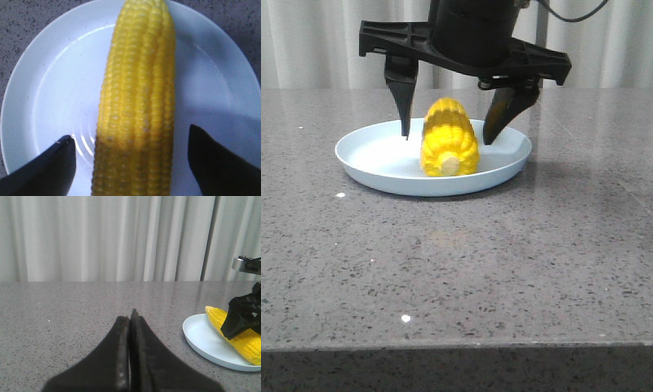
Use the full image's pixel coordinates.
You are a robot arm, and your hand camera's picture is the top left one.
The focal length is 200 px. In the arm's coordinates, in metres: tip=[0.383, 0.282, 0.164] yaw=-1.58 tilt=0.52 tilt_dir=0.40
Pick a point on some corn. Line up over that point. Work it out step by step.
Corn: pixel (137, 102)
Going straight down, the gripper lands at: (134, 148)
Error right in the image ≈ 0.005 m
Error up in the image ≈ 0.026 m
Image right, in the arm's axes = (cos(yaw), sin(yaw)) = (cos(-1.58), sin(-1.58)) = (-0.009, -1.000)
Image up, in the arm's axes = (-sin(yaw), cos(yaw)) = (1.000, -0.009)
Move = error right × image right + error up × image up = 0.005 × (-0.009, -1.000) + 0.026 × (1.000, -0.009) = (0.026, -0.005) m
Target = tip + move = (0.383, 0.282) + (0.026, -0.005) = (0.409, 0.277) m
Length of the move = √(0.026² + (-0.005)²) = 0.026 m
Lined up already (within 0.02 m)? 0.026 ≥ 0.02, so no
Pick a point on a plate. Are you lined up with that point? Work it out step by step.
Plate: pixel (49, 94)
Going straight down, the gripper lands at: (134, 148)
Error right in the image ≈ -0.077 m
Error up in the image ≈ 0.038 m
Image right, in the arm's axes = (cos(yaw), sin(yaw)) = (cos(-1.58), sin(-1.58)) = (-0.009, -1.000)
Image up, in the arm's axes = (-sin(yaw), cos(yaw)) = (1.000, -0.009)
Move = error right × image right + error up × image up = -0.077 × (-0.009, -1.000) + 0.038 × (1.000, -0.009) = (0.039, 0.077) m
Target = tip + move = (0.383, 0.282) + (0.039, 0.077) = (0.422, 0.359) m
Length of the move = √(0.039² + 0.077²) = 0.086 m
Lined up (within 0.02 m)? 0.086 ≥ 0.02, so no
